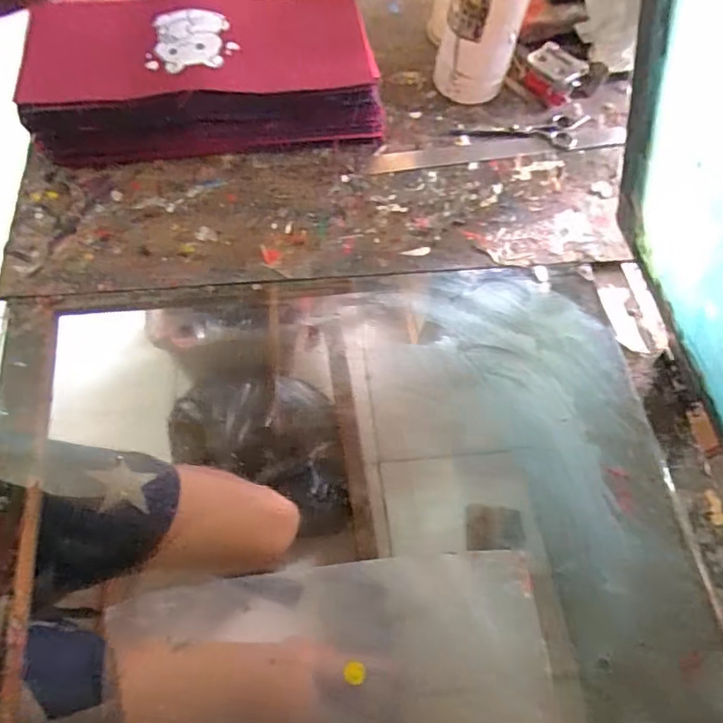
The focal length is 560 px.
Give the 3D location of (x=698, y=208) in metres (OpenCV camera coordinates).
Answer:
(0.280, -0.128, 0.467)

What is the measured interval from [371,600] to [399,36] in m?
0.69

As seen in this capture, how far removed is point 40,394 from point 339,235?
319mm

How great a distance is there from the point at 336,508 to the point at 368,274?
50.2cm

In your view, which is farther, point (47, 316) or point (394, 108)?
point (394, 108)

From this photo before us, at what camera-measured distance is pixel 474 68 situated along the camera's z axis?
2.050 feet

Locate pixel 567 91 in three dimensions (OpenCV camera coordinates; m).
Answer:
(0.245, -0.321, 0.661)

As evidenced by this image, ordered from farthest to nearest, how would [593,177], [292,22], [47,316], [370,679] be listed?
[593,177] > [292,22] > [47,316] > [370,679]

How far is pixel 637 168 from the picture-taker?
466 millimetres

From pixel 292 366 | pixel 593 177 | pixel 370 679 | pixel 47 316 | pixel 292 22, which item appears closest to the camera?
pixel 370 679

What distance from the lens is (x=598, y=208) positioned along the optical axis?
615 millimetres

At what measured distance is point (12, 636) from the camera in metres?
0.40

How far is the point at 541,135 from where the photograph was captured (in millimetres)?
652

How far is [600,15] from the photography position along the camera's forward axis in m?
0.68

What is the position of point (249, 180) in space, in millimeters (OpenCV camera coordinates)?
(-121, -195, 597)

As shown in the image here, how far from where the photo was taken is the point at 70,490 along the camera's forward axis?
1.740 feet

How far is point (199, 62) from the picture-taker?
551 mm

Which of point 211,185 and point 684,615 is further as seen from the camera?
point 211,185

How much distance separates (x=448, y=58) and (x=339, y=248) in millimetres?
266

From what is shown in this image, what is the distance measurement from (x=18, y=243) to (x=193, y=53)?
258 mm

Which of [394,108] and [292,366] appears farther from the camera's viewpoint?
[292,366]

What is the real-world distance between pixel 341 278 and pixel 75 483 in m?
0.32

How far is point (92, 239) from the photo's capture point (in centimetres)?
54.6
